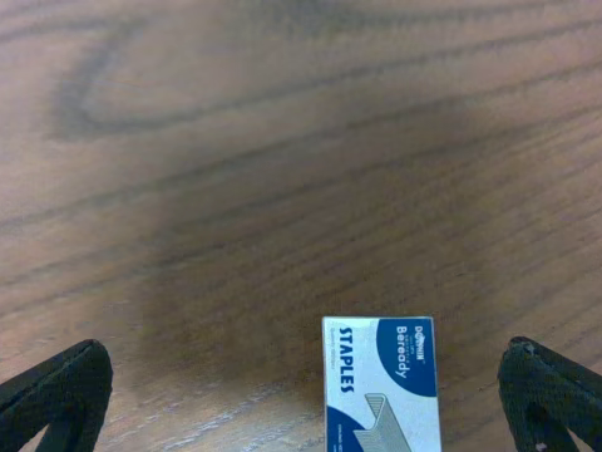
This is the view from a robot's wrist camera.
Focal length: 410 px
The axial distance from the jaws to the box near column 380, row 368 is 0.5 inches.
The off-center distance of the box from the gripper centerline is 0.9 inches right.
